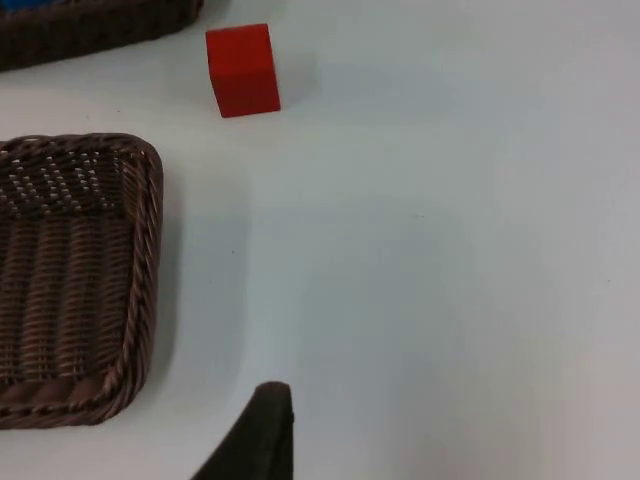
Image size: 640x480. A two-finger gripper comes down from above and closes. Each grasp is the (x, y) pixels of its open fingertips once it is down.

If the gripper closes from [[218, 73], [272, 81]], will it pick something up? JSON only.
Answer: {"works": false, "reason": "too_narrow"}

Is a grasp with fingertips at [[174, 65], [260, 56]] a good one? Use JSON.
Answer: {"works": false, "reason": "finger_hits_object"}

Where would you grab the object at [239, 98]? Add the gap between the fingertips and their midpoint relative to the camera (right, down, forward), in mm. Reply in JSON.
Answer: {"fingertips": [[201, 83], [288, 70]], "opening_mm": 72, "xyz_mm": [-60, -146, 498]}

